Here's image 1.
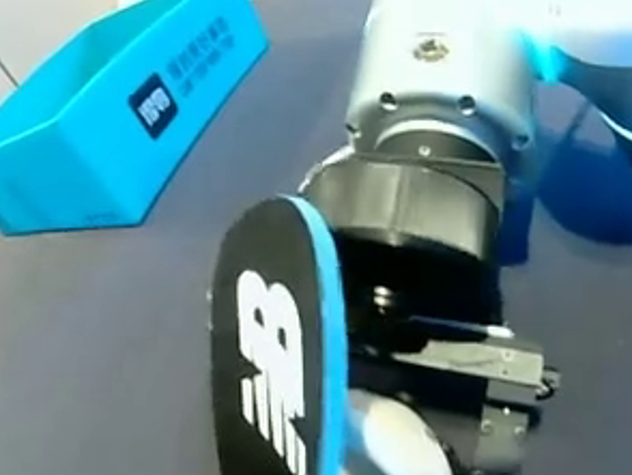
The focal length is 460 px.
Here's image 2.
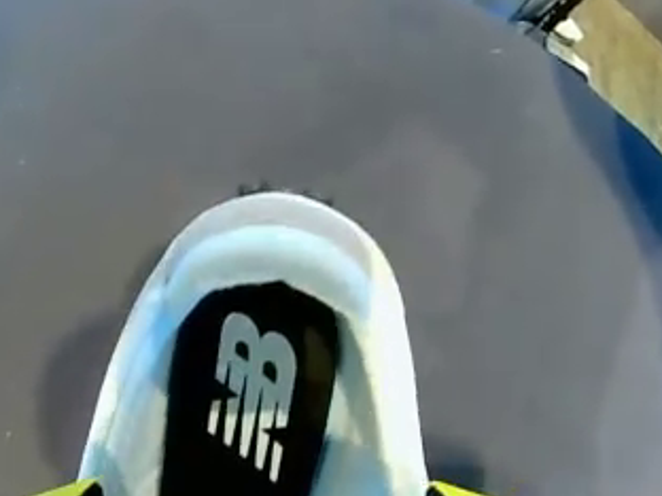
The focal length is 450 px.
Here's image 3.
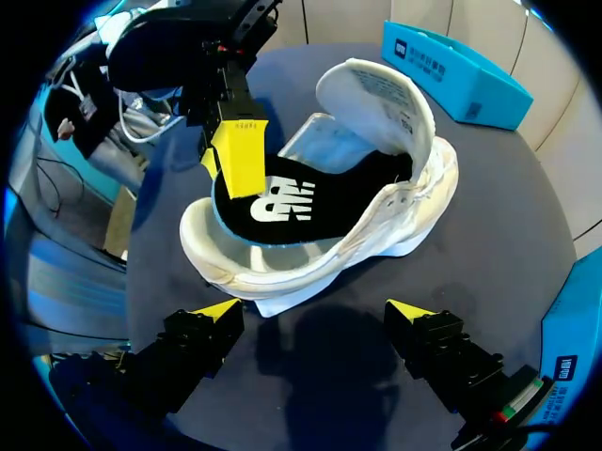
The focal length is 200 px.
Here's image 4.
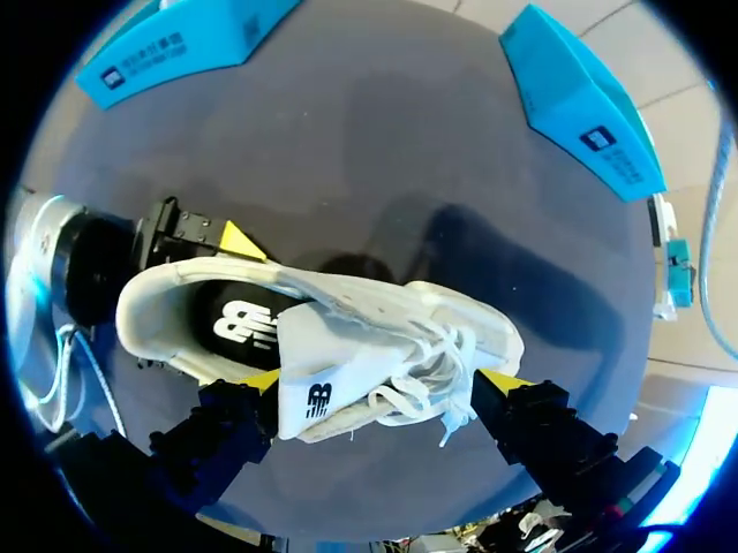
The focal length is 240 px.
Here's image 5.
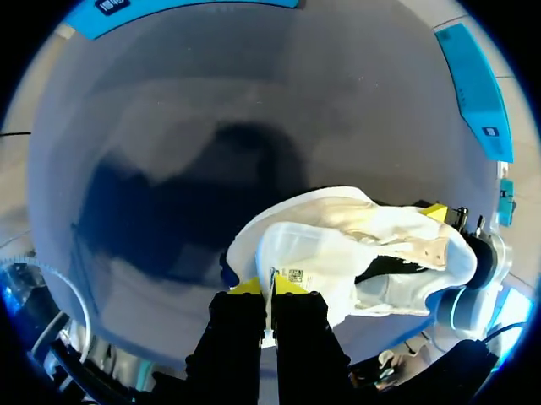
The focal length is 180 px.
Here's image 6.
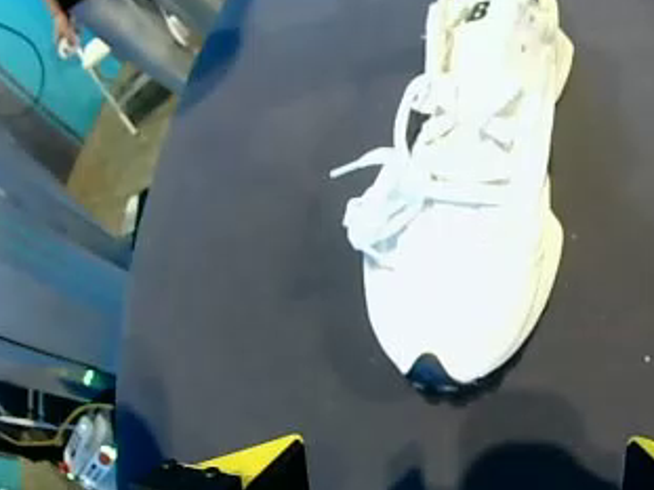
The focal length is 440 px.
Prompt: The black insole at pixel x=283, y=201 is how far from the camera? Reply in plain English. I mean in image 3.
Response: It's about 0.115 metres away.

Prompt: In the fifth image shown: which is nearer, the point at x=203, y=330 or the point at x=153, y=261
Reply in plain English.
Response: The point at x=153, y=261.

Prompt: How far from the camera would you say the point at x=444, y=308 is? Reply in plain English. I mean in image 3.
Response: 0.167 metres.

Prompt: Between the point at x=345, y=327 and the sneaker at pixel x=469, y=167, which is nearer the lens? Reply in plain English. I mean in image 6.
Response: That would be the sneaker at pixel x=469, y=167.

